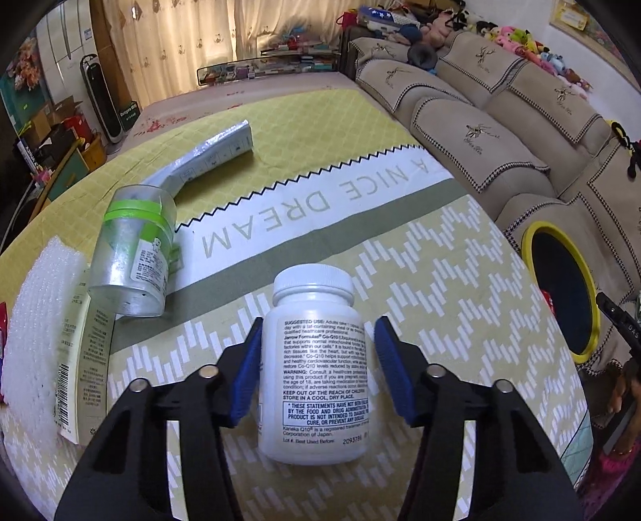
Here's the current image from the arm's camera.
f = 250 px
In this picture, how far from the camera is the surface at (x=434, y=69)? 132.3 cm.
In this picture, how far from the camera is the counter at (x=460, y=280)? 15.5 cm.
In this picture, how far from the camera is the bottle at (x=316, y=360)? 8.5 cm.
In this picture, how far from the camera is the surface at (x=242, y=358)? 8.6 cm.
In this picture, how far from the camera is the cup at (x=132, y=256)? 10.0 cm.
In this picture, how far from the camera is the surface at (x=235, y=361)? 8.4 cm.
